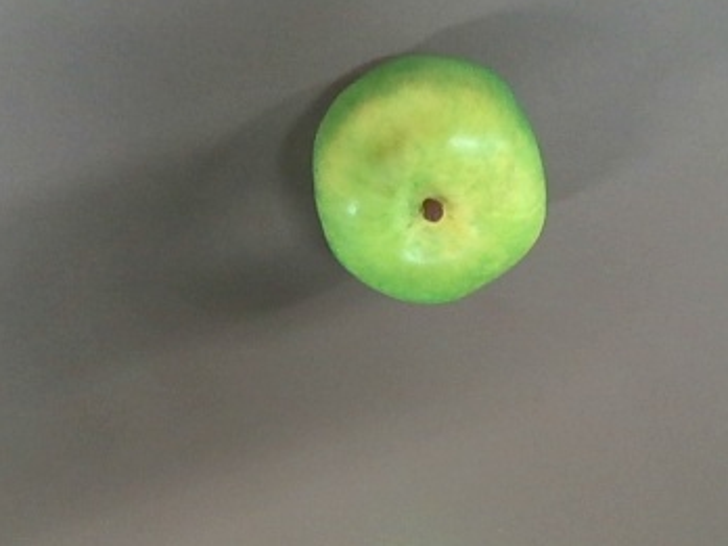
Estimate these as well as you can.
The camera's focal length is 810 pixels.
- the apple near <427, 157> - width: 2.9 inches
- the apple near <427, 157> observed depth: 9.8 inches
